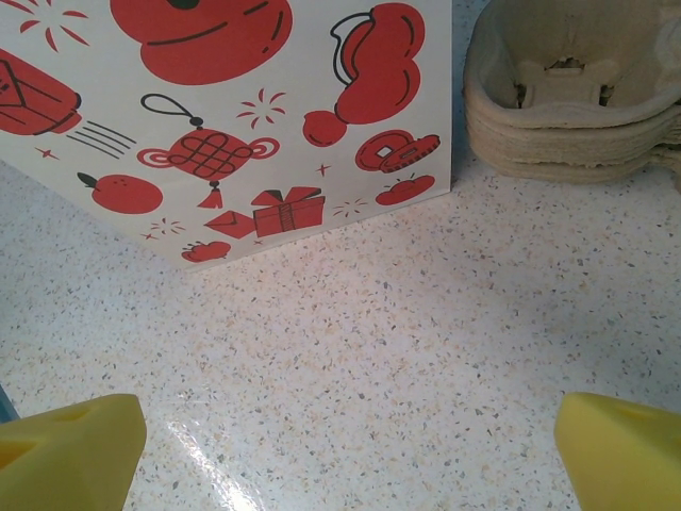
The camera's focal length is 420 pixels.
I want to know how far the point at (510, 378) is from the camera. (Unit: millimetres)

248 mm

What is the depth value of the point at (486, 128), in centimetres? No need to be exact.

22 cm

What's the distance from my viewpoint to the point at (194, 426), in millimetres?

282 mm

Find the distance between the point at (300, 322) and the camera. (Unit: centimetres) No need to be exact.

29 cm

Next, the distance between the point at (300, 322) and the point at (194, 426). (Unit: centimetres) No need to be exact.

10 cm

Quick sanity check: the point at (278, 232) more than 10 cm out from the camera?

yes

